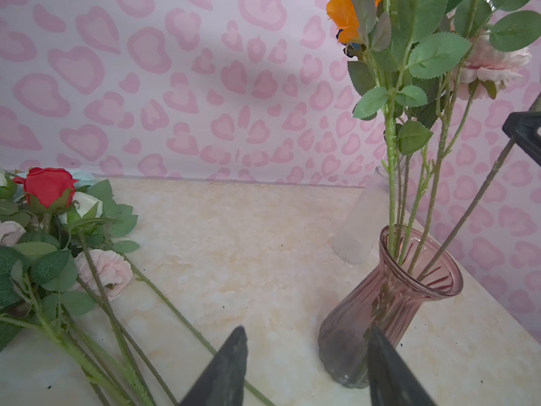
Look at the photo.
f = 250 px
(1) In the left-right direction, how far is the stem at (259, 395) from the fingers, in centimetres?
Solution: left: 5.5 centimetres
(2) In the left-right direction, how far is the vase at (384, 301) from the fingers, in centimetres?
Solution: right: 9.6 centimetres
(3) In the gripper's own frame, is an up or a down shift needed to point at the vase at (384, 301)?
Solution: down
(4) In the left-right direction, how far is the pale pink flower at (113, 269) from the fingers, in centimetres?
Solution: left: 25.5 centimetres
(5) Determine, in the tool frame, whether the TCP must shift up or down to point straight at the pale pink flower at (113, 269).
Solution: down
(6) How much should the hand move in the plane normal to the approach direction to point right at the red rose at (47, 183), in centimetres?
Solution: left: 32.8 centimetres, down: 3.8 centimetres
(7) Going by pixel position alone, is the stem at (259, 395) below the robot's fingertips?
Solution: yes
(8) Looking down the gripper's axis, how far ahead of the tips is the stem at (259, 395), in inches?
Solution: 4.5 inches
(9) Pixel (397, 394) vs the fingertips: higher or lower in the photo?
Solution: lower
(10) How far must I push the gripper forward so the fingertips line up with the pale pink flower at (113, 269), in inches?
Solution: 7.9 inches
